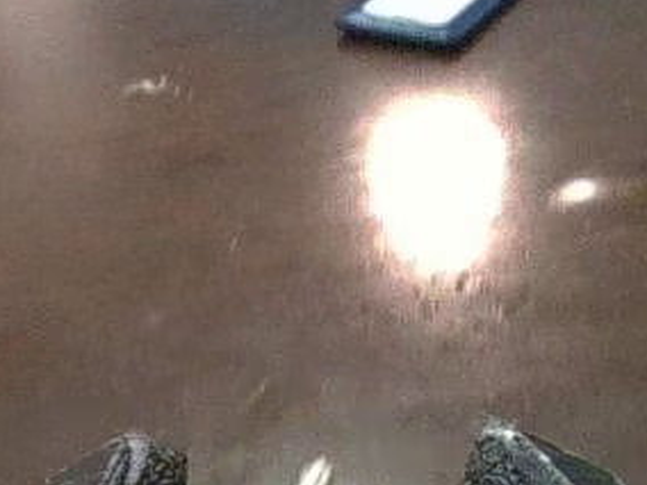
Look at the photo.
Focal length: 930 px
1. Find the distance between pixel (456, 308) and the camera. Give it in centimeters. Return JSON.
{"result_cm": 27.1}
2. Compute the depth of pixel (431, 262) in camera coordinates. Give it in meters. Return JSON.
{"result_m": 0.291}
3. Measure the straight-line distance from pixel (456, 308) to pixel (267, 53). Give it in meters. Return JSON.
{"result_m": 0.204}
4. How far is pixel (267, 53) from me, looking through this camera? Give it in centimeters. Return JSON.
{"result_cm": 43.4}
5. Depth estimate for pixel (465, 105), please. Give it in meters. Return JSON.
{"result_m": 0.366}
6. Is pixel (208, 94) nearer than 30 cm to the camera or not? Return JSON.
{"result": false}
